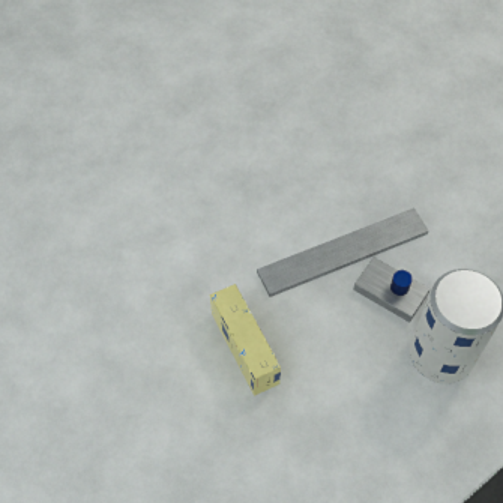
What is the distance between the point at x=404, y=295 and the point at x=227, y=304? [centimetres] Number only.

18.5

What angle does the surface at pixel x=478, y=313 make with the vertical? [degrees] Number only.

90

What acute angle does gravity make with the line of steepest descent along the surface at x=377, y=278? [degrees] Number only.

90

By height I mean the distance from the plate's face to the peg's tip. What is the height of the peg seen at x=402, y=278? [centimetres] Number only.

2.0

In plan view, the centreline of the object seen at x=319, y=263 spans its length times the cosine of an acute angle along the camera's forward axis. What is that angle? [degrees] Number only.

67

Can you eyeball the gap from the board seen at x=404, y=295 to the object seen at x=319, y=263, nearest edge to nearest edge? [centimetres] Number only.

0.7

